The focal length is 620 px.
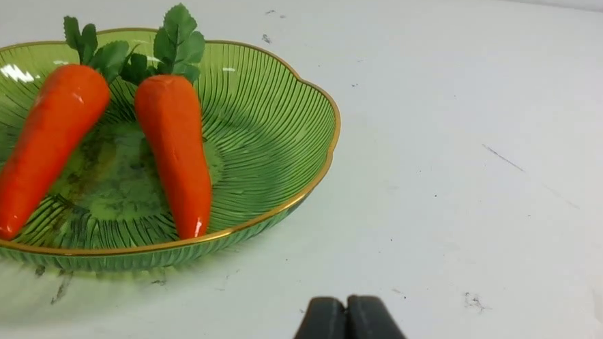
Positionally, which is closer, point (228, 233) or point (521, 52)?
point (228, 233)

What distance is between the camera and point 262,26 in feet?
1.987

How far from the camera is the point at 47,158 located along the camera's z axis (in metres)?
0.356

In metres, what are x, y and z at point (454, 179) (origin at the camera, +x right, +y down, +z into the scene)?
(0.106, 0.007, 0.423)

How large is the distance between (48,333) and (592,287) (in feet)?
0.944

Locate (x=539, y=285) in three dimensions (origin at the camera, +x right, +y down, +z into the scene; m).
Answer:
(0.134, 0.065, 0.343)

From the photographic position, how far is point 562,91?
1.790 ft

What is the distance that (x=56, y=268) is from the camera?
327 millimetres

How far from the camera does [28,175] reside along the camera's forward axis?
342 millimetres

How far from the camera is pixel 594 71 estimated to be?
0.588 meters

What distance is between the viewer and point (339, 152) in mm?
437

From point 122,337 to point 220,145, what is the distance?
0.166 metres

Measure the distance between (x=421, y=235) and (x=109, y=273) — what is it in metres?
0.178

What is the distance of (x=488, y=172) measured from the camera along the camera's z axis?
43.1 cm

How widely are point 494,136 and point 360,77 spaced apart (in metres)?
0.128

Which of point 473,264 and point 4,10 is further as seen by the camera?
point 4,10

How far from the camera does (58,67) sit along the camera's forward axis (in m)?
0.439

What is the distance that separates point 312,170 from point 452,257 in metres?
0.097

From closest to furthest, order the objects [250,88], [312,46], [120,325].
1. [120,325]
2. [250,88]
3. [312,46]

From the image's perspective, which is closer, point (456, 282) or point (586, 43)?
point (456, 282)

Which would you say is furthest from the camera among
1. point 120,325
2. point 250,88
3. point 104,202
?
point 250,88

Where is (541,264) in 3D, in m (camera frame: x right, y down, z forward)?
(0.141, 0.056, 0.358)

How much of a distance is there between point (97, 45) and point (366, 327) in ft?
1.288
